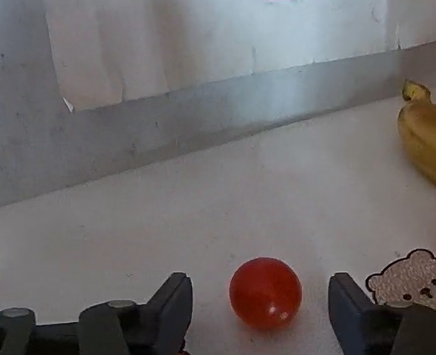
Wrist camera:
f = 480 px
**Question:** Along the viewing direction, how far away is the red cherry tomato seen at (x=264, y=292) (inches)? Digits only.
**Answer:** 6.3

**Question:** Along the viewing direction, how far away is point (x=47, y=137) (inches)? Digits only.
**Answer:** 9.6

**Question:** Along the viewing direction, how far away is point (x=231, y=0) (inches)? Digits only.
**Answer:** 9.1

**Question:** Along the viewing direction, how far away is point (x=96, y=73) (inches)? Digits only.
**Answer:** 8.5

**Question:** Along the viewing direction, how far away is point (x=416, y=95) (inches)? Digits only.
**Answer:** 10.4

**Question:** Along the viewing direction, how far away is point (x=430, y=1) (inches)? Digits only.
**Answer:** 10.7

